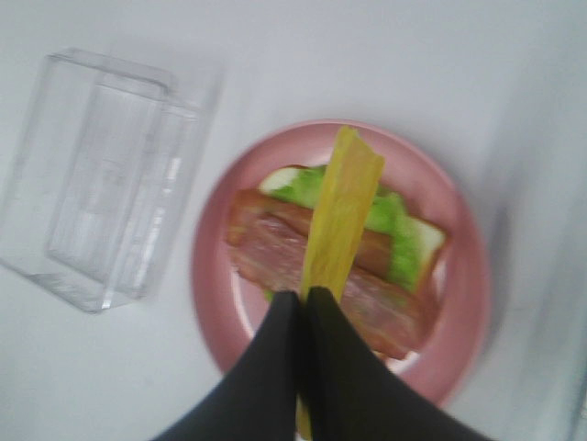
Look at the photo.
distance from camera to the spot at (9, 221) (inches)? The spot at (9, 221) sits about 17.3 inches away.
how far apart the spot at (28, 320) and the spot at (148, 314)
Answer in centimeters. Close to 13.7 centimeters.
